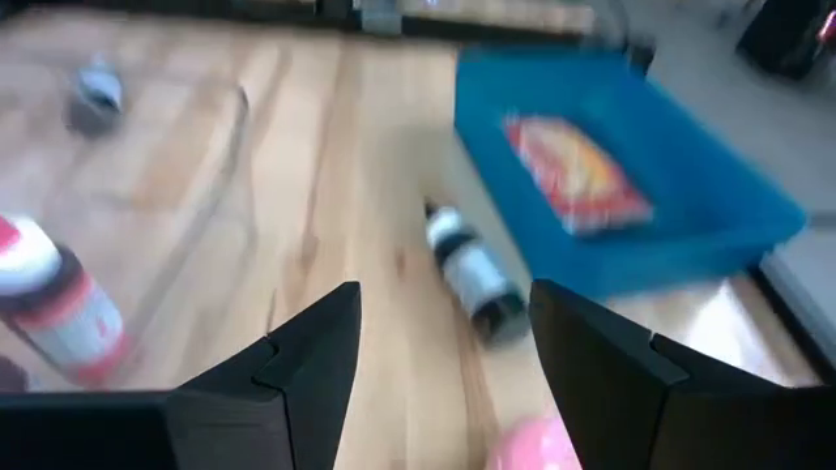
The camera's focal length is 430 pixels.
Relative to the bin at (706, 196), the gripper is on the left.
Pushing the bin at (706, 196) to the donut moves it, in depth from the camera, closer
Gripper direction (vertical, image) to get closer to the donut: down.
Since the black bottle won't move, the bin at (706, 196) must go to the left in the image to meet it.
